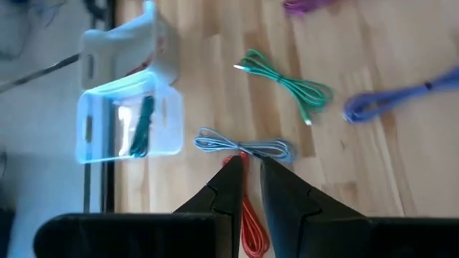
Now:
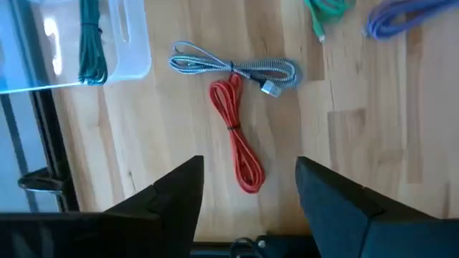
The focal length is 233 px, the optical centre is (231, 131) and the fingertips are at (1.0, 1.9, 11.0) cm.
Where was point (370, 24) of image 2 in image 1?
[345, 111]
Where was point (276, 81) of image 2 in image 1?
[274, 157]
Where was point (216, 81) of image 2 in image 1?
[227, 157]
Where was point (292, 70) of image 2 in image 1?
[286, 148]
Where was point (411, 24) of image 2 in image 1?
[382, 110]
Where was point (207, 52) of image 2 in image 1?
[222, 135]
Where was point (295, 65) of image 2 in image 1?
[289, 144]
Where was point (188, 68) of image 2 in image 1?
[208, 147]
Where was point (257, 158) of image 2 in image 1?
[261, 225]
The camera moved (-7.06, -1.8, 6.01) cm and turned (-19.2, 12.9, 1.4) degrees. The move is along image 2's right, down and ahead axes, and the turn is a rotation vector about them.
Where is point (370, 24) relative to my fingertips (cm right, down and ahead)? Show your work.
Same point in image 1: (345, 111)
Lens distortion: small
With the camera's turn undone = (345, 111) rotated by (19.2, -12.9, -1.4) degrees = (291, 29)
Shift in x = 291 - 370 = -79 px
Pixels from centre = 291 - 231 = 60 px
Depth = (focal length * move right - pixels from centre * move ahead) / shift = (233 * (-7.06) - 60 * 6.01) / (-79) = (-1644.98 - 360.6) / (-79) = -2005.58 / (-79) = 25.4 cm
Right of the camera ≈ 15.4 cm
Down from the camera ≈ -11.7 cm
From the fingertips = (right, down, depth) - fingertips = (15.4, -11.7, 25.4) - (1.0, 1.9, 11.0) = (14.4, -13.6, 14.4) cm
Between the fingers? no
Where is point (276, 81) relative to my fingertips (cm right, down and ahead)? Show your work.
Same point in image 1: (274, 157)
Lens distortion: small
With the camera's turn undone = (274, 157) rotated by (19.2, -12.9, -1.4) degrees = (221, 77)
Shift in x = 221 - 276 = -55 px
Pixels from centre = 221 - 231 = -10 px
Depth = (focal length * move right - pixels from centre * move ahead) / shift = (233 * (-7.06) - (-10) * 6.01) / (-55) = (-1644.98 - (-60.1)) / (-55) = -1584.88 / (-55) = 28.8 cm
Right of the camera = (x - centre x) * depth / focal length = (276 - 231) * 28.8 / 233 = 5.6 cm
Down from the camera = (y - centre y) * depth / focal length = (81 - 131) * 28.8 / 233 = -6.2 cm
From the fingertips = (right, down, depth) - fingertips = (5.6, -6.2, 28.8) - (1.0, 1.9, 11.0) = (4.6, -8.1, 17.8) cm
Between the fingers? no
